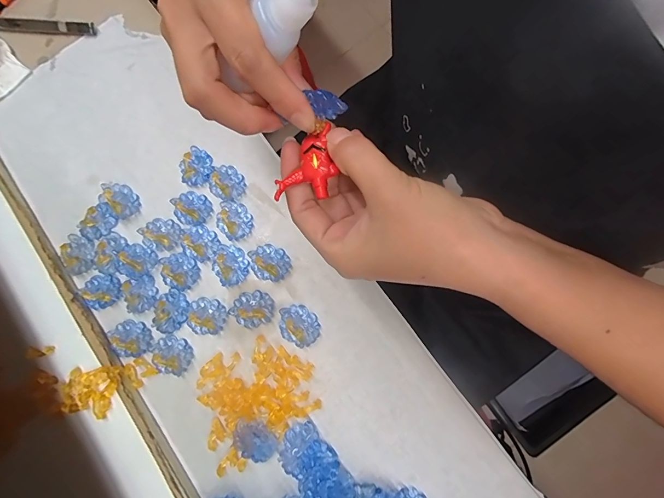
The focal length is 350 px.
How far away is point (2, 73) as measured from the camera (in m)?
0.365

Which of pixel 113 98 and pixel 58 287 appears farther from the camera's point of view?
pixel 113 98

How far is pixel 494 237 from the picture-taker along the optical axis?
0.150 meters

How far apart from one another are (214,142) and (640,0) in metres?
0.308

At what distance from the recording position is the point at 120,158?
0.340m

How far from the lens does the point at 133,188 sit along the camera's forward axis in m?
0.334

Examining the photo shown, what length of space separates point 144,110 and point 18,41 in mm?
178

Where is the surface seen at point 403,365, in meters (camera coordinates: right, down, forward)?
(0.059, 0.096, 0.288)

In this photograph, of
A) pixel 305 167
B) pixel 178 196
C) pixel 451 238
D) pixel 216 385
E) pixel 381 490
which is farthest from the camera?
pixel 178 196

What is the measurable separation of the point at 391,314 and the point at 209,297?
0.160 meters

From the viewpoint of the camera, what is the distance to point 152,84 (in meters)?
0.353

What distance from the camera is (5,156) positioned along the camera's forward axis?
1.147ft

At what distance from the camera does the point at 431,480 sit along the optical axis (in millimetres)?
269

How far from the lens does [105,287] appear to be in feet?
1.047

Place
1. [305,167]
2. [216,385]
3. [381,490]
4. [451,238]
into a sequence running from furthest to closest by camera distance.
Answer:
[216,385] > [381,490] > [305,167] > [451,238]

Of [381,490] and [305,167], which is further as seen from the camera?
[381,490]

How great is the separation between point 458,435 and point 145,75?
0.442m

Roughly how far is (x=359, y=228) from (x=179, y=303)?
21.3cm

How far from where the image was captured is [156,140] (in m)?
0.343

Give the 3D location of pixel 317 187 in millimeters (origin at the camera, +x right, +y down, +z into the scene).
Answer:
(-8, -33, 185)

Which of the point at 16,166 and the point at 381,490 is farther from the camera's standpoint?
the point at 16,166

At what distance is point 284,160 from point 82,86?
310 mm

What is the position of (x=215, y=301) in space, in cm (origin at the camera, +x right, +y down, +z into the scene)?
(-10.3, 4.6, 30.8)
